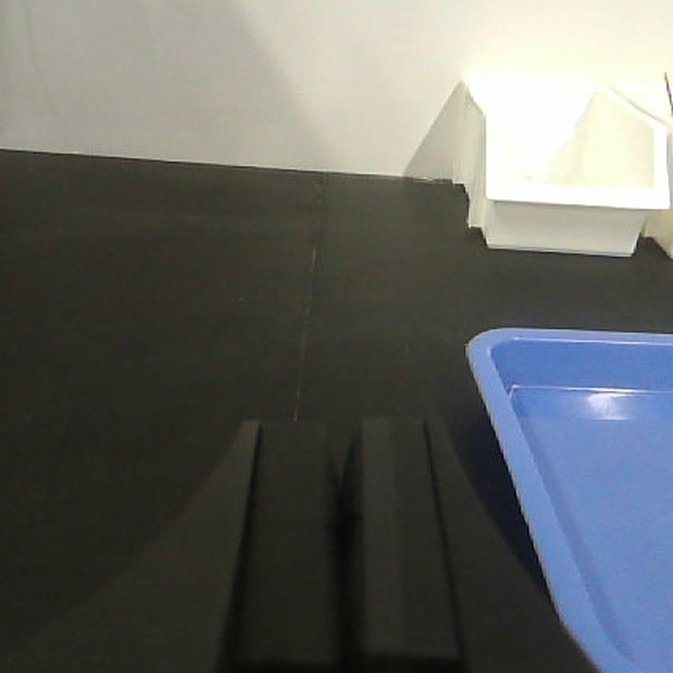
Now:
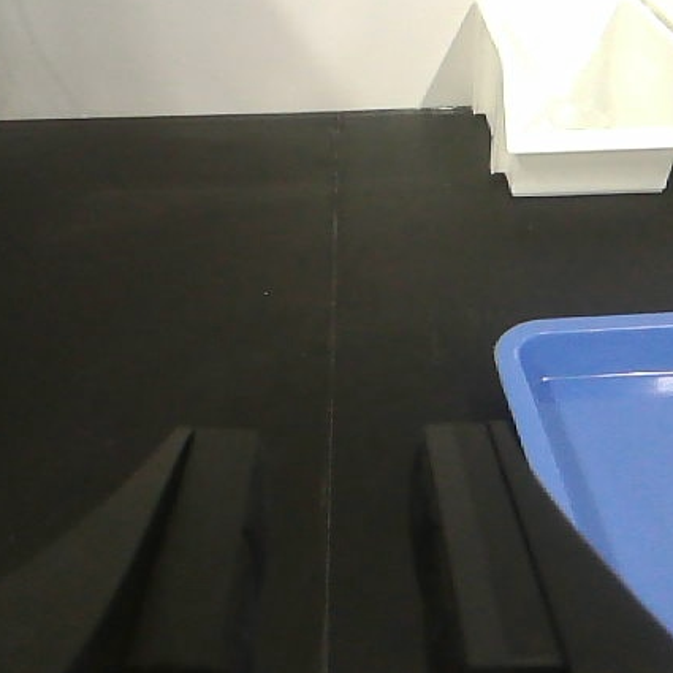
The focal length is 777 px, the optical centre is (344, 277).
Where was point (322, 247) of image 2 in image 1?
[300, 270]
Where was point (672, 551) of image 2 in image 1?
[641, 536]
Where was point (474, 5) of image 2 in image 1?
[460, 83]
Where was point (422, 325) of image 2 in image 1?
[394, 337]
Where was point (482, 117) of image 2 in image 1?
[461, 186]
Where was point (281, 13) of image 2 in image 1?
[279, 71]
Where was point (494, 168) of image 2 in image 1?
[471, 223]
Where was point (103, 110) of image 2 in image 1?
[96, 146]
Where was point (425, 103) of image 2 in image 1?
[407, 172]
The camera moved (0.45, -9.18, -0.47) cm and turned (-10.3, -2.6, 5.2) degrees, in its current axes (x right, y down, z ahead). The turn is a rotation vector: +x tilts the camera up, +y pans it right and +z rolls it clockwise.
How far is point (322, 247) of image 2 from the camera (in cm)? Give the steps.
In image 1: (300, 270)
Lens distortion: small
With the camera's turn undone = (300, 270) rotated by (10.3, 2.6, -5.2) degrees = (328, 131)
Disparity in y = 131 - 247 = -116 px
Pixels from centre = 131 - 277 = -146 px
Depth = (focal length * move down - pixels from centre * move ahead) / disparity = (777 * (-9.18) - (-146) * (-0.47)) / (-116) = (-7132.86 - 68.62) / (-116) = -7201.48 / (-116) = 62.1 cm
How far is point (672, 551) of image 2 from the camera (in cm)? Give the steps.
In image 1: (641, 536)
Lens distortion: small
With the camera's turn undone = (641, 536) rotated by (10.3, 2.6, -5.2) degrees = (685, 363)
Disparity in y = 363 - 551 = -188 px
Pixels from centre = 363 - 277 = 86 px
Depth = (focal length * move down - pixels from centre * move ahead) / disparity = (777 * (-9.18) - 86 * (-0.47)) / (-188) = (-7132.86 - (-40.42)) / (-188) = -7092.44 / (-188) = 37.7 cm
